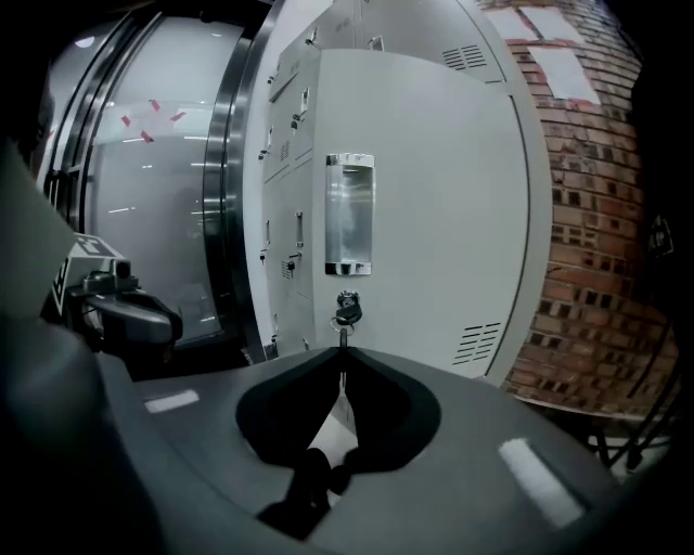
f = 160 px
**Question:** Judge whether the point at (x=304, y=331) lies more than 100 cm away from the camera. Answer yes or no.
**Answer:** no

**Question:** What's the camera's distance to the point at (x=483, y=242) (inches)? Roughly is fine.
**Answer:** 7

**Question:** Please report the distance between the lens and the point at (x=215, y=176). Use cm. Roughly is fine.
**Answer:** 65

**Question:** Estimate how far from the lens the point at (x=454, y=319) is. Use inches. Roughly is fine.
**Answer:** 9

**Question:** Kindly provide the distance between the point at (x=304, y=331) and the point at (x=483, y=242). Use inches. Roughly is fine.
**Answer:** 22

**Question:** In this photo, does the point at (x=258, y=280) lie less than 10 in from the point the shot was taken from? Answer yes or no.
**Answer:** no

